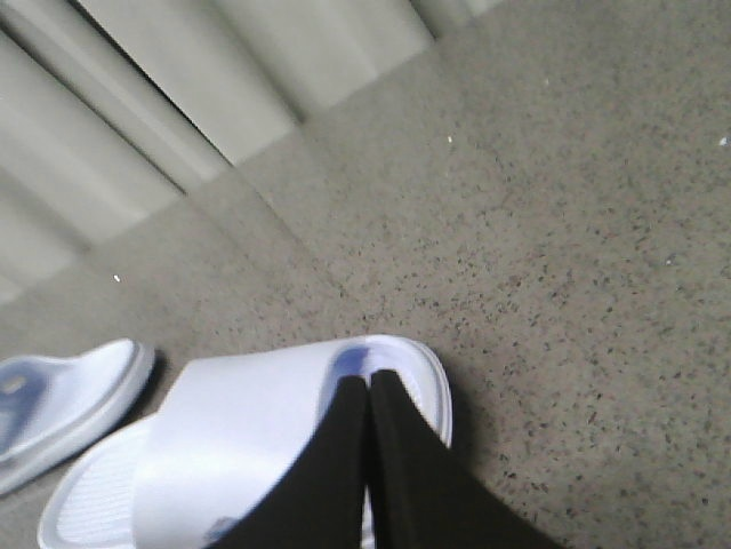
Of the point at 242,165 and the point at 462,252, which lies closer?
the point at 462,252

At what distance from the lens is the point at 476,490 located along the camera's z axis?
73 mm

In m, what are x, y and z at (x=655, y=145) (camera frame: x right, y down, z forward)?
(0.138, -0.056, 0.273)

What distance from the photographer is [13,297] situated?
31.23 inches

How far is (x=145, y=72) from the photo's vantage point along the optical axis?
1.943ft

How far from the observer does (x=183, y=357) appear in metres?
0.393

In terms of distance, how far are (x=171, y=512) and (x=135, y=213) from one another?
1.805ft

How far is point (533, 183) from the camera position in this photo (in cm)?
30.6

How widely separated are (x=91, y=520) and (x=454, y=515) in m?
0.281

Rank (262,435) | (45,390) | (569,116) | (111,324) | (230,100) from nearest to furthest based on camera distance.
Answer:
1. (262,435)
2. (569,116)
3. (45,390)
4. (111,324)
5. (230,100)

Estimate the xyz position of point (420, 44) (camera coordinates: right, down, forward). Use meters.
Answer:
(0.050, -0.216, 0.556)

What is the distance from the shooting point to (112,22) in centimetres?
55.4

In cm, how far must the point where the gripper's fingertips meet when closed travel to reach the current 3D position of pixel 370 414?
2.4

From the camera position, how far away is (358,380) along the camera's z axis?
0.355ft

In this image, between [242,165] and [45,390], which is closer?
[45,390]

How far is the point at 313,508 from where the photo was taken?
68 mm

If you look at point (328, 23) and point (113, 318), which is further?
point (328, 23)

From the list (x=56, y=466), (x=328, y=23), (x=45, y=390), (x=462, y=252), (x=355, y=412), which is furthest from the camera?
(x=328, y=23)

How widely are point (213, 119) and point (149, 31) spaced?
10.2 centimetres

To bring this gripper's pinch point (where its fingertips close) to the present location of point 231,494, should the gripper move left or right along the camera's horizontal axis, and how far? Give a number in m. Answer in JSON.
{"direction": "left", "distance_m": 0.053}

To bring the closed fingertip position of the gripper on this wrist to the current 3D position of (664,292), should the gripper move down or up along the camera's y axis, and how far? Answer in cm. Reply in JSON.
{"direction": "up", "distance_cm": 2.0}

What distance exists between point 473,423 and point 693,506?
0.081m

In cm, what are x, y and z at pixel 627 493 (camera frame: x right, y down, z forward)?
(8.0, 7.2, 17.6)

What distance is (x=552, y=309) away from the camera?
0.241m

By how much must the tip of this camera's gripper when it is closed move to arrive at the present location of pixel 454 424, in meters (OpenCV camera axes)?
(0.034, 0.034, 0.112)

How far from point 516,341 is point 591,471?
6.5cm

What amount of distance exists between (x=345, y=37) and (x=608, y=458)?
0.486 metres
